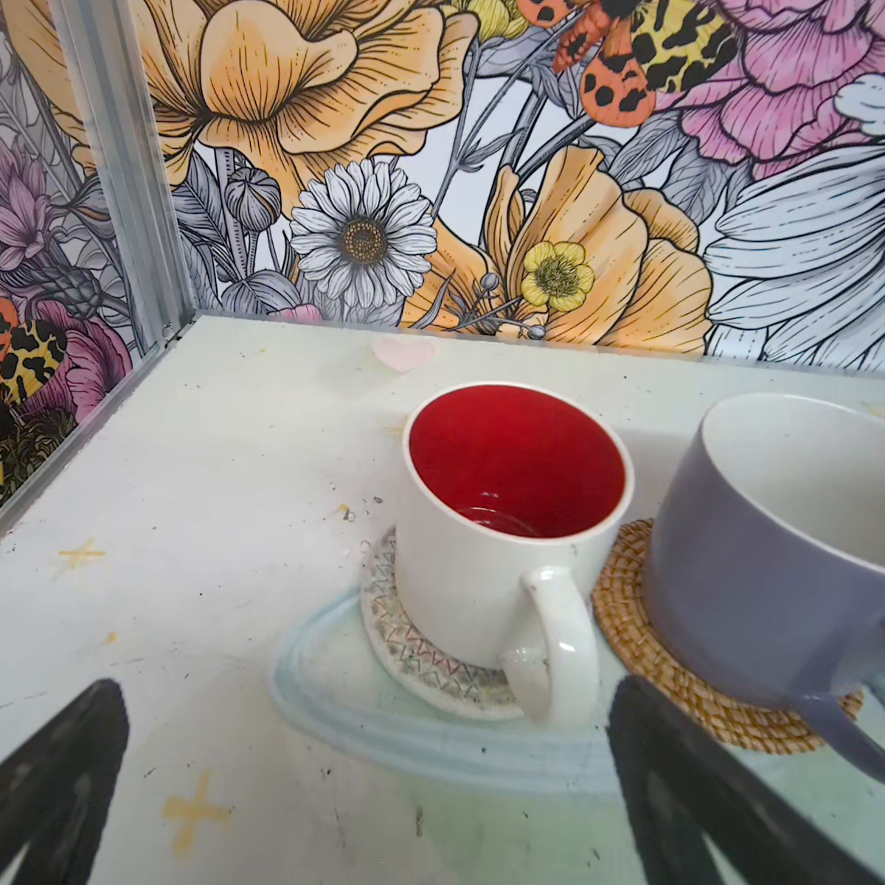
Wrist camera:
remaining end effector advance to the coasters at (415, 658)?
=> 8.3 centimetres
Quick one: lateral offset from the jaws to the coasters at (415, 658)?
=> right by 2.0 centimetres
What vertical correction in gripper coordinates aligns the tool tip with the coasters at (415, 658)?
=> down by 8.6 centimetres
